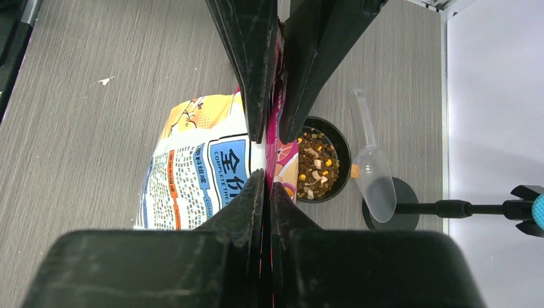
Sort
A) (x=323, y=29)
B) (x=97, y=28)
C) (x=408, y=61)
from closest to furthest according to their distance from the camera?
(x=323, y=29), (x=97, y=28), (x=408, y=61)

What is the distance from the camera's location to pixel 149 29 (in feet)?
1.383

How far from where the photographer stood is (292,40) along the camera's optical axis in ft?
0.386

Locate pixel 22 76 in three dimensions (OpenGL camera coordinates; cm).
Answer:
(-33.2, 10.3, -36.3)

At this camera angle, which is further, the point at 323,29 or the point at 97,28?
the point at 97,28

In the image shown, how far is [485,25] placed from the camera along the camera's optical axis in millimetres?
538

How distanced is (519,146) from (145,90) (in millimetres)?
595

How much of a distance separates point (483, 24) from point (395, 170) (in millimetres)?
345

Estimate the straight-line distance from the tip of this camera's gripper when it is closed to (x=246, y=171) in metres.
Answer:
0.019

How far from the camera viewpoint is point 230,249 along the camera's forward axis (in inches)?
1.62

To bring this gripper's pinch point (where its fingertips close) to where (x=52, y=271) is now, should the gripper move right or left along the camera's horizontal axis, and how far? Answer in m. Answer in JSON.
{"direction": "left", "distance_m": 0.022}

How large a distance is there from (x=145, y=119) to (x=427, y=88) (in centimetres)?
53.3

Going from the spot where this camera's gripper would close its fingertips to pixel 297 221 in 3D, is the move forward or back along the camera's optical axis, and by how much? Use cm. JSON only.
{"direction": "back", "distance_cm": 5.9}

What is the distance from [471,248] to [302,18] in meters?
0.557

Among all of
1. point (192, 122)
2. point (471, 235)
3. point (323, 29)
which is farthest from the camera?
point (471, 235)

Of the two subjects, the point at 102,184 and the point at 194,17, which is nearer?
the point at 102,184

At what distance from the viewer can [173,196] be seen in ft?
0.732

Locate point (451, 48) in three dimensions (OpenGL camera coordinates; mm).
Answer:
(388, 233, -599)

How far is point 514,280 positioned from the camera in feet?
1.377

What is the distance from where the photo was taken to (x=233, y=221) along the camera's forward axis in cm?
9.1

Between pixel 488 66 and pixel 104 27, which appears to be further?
pixel 488 66

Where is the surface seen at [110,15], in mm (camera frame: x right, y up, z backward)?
(-243, 208, -408)

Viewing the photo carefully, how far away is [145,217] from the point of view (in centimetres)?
26.8

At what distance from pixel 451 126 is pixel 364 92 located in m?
0.211

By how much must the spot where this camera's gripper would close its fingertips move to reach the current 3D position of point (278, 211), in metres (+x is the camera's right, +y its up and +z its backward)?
(0.005, -0.003, 0.050)

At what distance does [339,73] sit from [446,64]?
0.891 feet

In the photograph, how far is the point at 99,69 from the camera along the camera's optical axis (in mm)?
392
